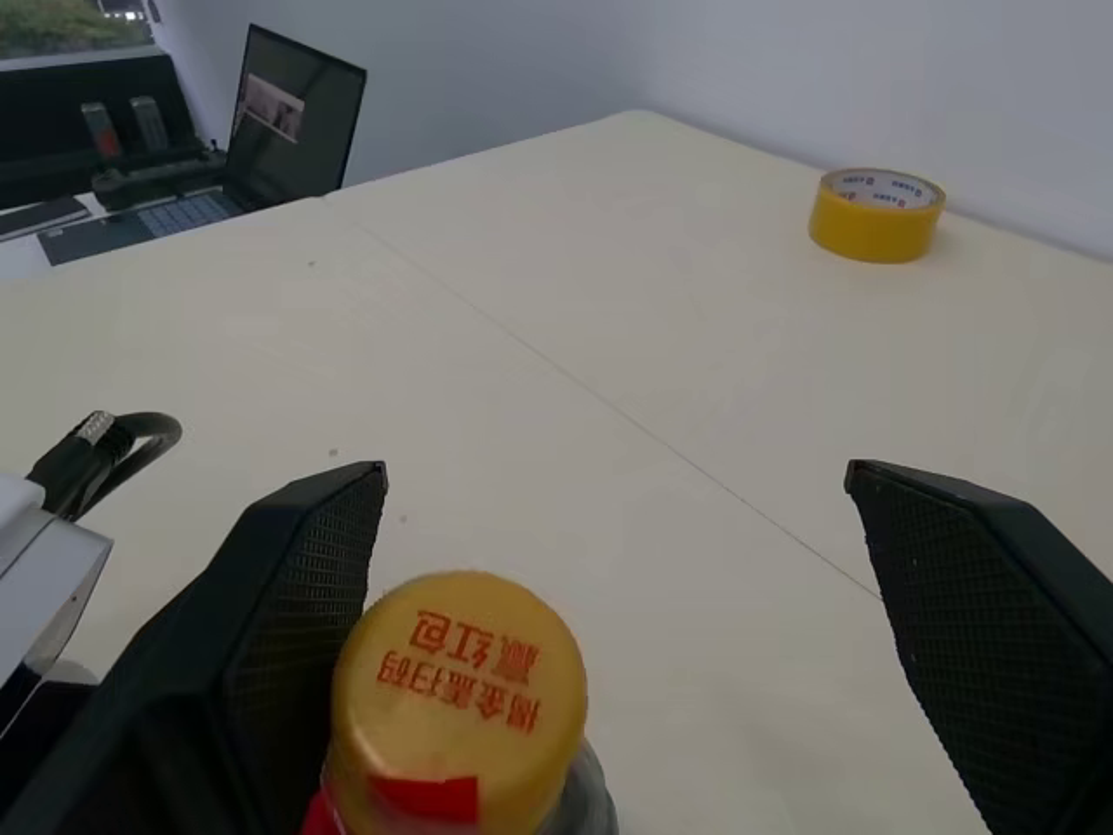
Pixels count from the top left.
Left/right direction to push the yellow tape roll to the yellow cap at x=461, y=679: left.
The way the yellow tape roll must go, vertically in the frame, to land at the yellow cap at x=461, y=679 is down.
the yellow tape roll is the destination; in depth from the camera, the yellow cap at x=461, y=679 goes farther
